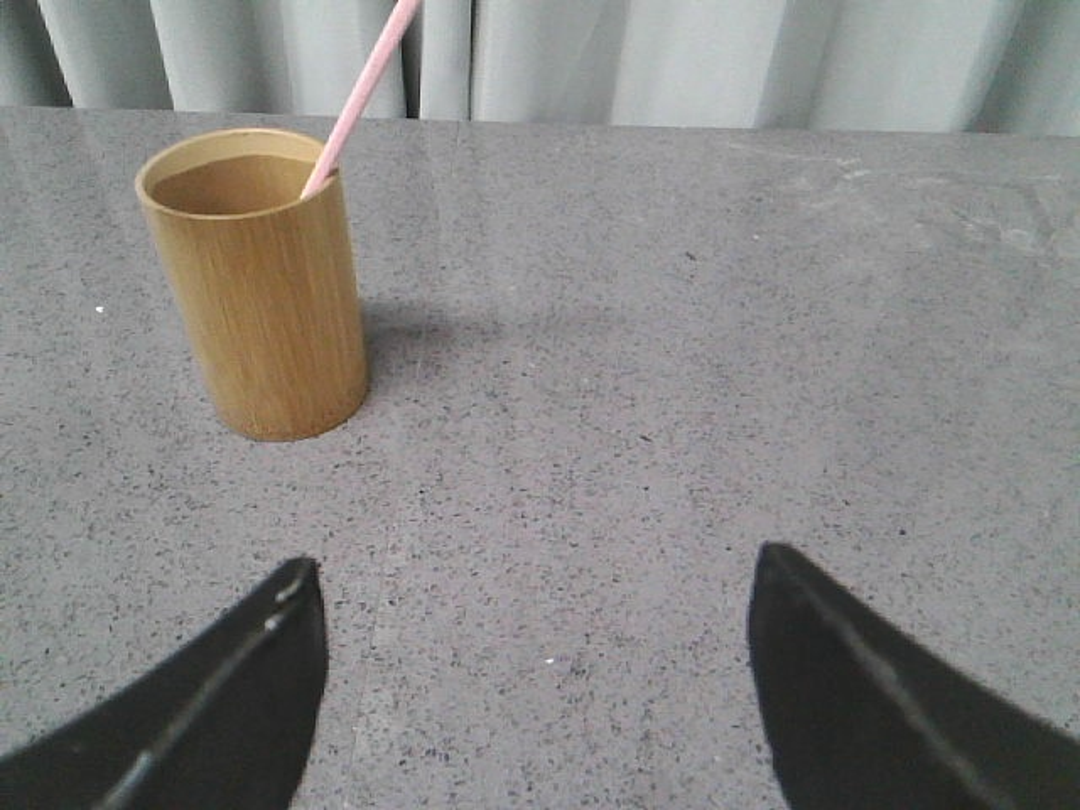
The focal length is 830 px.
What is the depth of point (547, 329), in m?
0.486
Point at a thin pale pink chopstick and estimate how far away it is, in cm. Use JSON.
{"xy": [358, 100], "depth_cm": 33.3}
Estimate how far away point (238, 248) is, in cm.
33.3
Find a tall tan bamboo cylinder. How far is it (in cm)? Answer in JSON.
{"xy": [262, 287], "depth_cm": 34.8}
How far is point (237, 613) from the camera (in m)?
0.094
